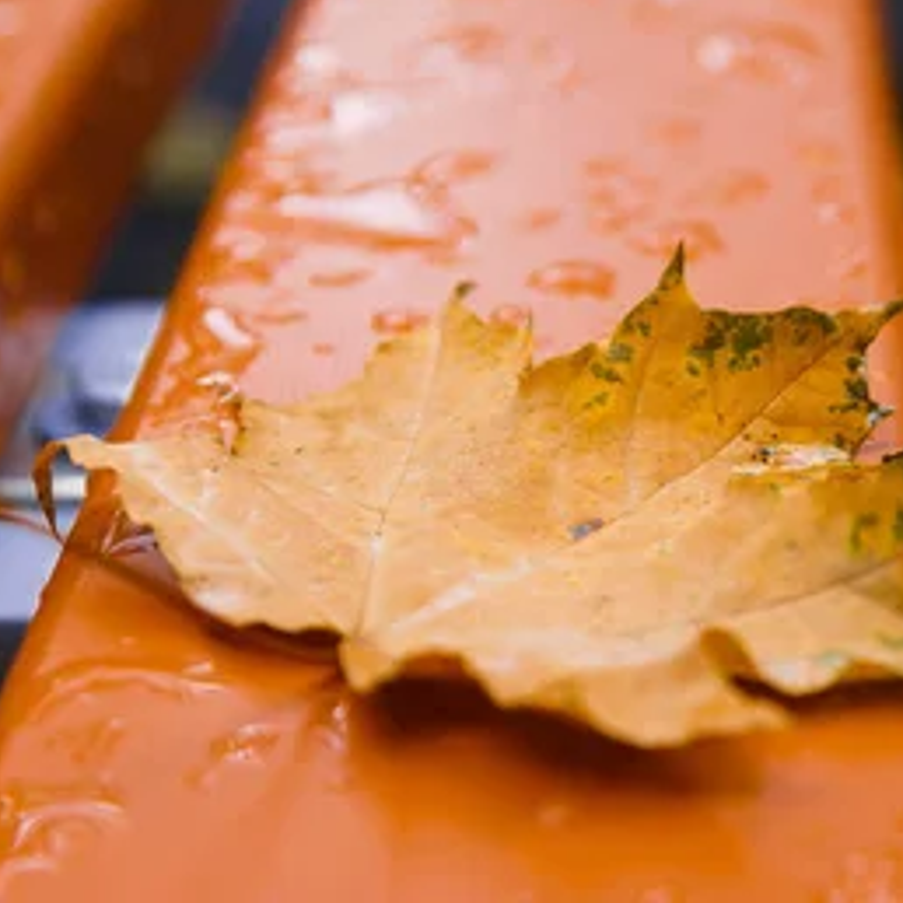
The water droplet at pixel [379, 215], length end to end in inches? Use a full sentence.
End to end, the water droplet at pixel [379, 215] spans about 1.0 in.

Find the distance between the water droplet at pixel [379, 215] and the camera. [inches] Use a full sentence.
The water droplet at pixel [379, 215] is at a depth of 14.2 in.

